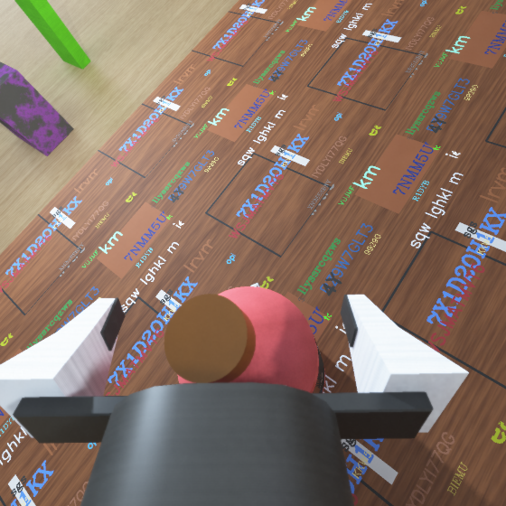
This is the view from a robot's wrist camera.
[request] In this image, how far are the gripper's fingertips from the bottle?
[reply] 3.1 centimetres
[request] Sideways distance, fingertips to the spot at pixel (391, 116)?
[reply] right: 15.6 centimetres
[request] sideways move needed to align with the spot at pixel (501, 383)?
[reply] right: 18.4 centimetres
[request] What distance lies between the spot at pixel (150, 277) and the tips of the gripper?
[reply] 21.4 centimetres
